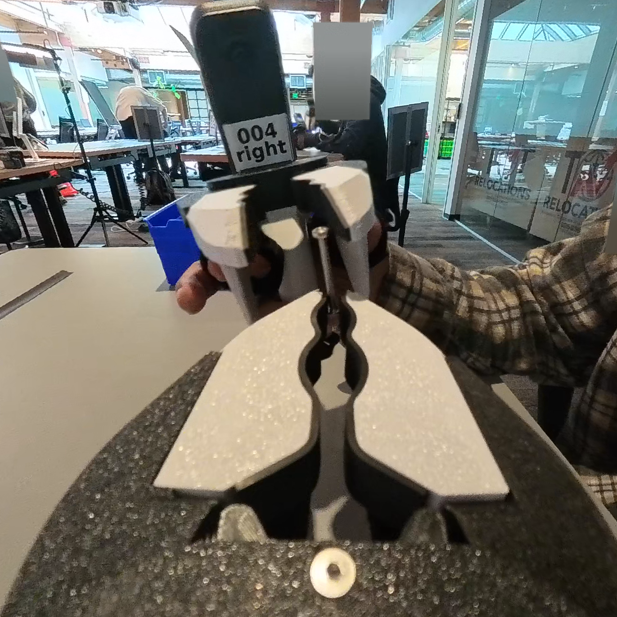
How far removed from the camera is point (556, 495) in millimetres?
59

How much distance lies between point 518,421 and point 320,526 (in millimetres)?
189

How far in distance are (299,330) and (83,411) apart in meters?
0.304

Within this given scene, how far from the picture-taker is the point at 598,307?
320 millimetres

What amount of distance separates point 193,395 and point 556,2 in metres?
3.627

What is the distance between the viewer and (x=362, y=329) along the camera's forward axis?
4.10 inches

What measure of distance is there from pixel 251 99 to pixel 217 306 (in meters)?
0.333

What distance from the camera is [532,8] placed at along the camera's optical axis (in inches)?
107.46

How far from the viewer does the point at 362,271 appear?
15.7 centimetres

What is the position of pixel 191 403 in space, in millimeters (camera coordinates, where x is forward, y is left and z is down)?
(81, 25, 21)

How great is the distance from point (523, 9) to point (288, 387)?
4.027 meters

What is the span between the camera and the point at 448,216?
13.820 feet

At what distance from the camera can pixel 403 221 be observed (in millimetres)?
2035

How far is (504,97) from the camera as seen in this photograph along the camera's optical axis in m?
3.127

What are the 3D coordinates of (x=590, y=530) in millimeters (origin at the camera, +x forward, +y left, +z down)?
(54, -46, 36)

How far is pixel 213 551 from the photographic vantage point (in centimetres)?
5.1

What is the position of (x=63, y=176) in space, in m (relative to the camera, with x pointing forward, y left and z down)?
(2.711, 1.686, -0.904)
